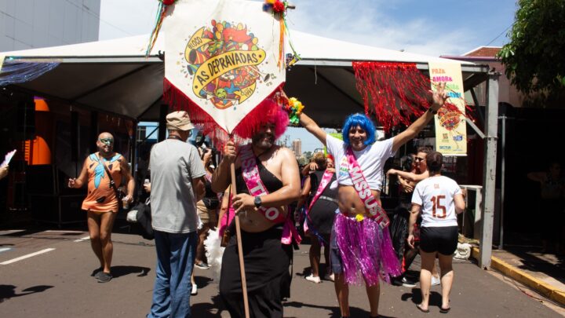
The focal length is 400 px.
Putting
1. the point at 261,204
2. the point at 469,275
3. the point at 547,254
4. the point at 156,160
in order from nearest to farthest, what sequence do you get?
the point at 261,204
the point at 156,160
the point at 469,275
the point at 547,254

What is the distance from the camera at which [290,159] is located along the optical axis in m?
2.86

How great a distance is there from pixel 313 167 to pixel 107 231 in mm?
2837

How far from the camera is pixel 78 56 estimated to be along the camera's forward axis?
6.64 m

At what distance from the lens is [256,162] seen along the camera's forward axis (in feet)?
9.44

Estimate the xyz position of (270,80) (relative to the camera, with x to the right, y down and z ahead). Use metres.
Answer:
(-0.09, -0.60, 3.10)

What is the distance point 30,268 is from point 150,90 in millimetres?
6217

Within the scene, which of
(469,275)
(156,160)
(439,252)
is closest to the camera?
(156,160)

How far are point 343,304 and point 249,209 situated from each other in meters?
1.42

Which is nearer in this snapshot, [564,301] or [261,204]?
[261,204]

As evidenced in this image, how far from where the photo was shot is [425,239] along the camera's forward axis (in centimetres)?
424

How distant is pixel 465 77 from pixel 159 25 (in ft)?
19.6

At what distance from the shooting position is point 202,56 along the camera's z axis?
10.2 ft

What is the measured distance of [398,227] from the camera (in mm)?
5309

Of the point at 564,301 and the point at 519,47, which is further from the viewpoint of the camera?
the point at 519,47

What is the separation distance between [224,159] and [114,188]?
104 inches

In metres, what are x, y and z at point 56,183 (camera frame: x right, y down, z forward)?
(-4.81, 0.52, 8.57)

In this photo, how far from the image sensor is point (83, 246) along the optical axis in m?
6.83

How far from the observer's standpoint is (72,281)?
490cm

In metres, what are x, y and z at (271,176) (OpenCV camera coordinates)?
(-0.08, 0.12, 2.81)

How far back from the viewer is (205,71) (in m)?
3.09

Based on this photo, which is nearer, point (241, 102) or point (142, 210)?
point (241, 102)

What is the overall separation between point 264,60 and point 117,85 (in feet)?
24.6
